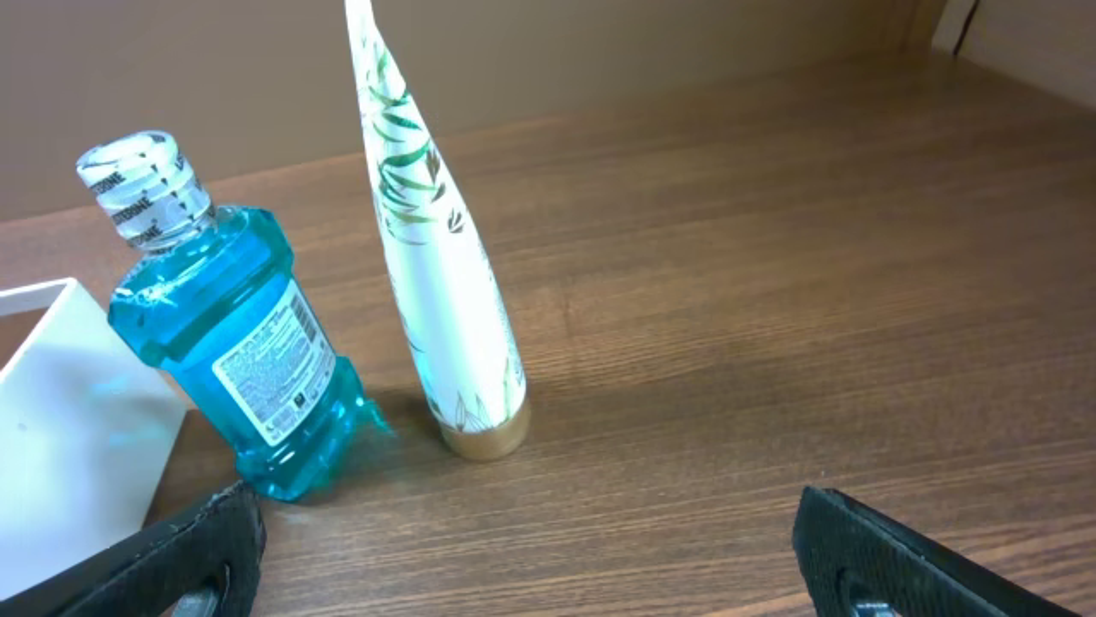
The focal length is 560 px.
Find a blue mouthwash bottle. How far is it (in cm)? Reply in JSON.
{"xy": [232, 326], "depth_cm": 22.0}
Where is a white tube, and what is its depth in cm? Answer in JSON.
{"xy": [428, 257], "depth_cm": 20.6}
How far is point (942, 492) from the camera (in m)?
0.241
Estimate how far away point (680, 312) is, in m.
0.345
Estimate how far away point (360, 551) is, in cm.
25.5
